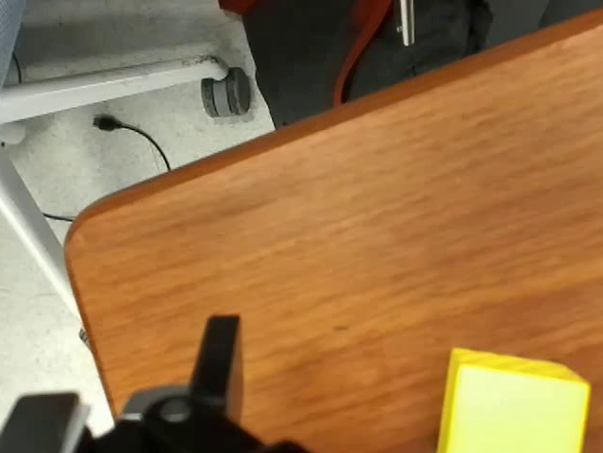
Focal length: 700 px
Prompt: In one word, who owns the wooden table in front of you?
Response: Unknown.

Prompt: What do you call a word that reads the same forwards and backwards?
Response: A palindrome.

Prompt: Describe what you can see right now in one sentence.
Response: I'm looking down at a wooden tabletop with a yellow block near its lower right, my dark gripper at the lower left, and a pale floor with a cable and a caster wheel beyond the table's edge.

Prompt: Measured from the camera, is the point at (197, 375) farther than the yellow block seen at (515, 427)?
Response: no

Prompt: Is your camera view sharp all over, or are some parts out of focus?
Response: Some parts are out of focus, especially the dark gripper parts close to the camera at the bottom left.

